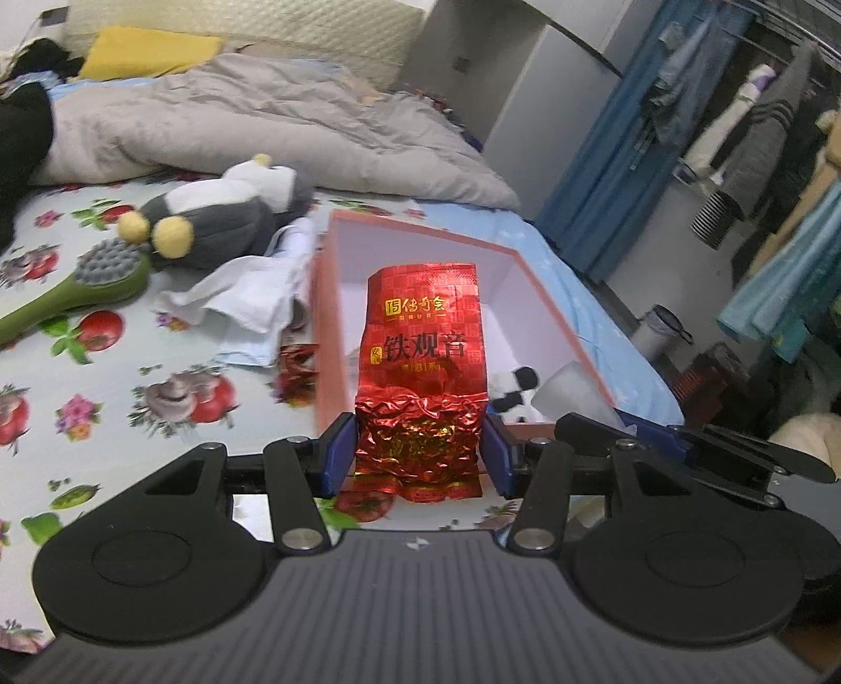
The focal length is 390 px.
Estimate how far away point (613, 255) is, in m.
2.266
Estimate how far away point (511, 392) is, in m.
0.470
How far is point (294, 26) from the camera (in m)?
1.394
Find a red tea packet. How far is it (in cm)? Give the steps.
Pixel: (421, 400)
Endpoints: (420, 501), (423, 264)
Apparent span = sqrt((423 - 420)^2 + (501 - 264)^2) = 237 px
True span ≈ 9.9 cm
Depth = focal length * true span / apparent span = 390 * 9.9 / 237 = 16.3 cm
